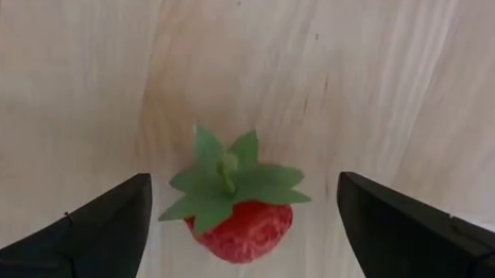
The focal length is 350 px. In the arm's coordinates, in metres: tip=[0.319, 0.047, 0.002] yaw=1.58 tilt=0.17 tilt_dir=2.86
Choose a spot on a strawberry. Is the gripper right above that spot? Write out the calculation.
Strawberry: pixel (236, 213)
Going straight down, the gripper lands at: (243, 186)
Offset right in the image ≈ -0.003 m
Offset up in the image ≈ -0.004 m
Image right, in the arm's axes = (cos(yaw), sin(yaw)) = (cos(1.58), sin(1.58)) = (-0.009, 1.000)
Image up, in the arm's axes = (-sin(yaw), cos(yaw)) = (-1.000, -0.009)
Move = offset right × image right + offset up × image up = -0.003 × (-0.009, 1.000) + (-0.004) × (-1.000, -0.009) = (0.004, -0.003) m
New position = tip + move = (0.319, 0.047) + (0.004, -0.003) = (0.323, 0.044) m
Length of the move = √(0.004² + (-0.003)²) = 0.005 m
Lined up (within 0.02 m)? 0.005 < 0.02, so yes
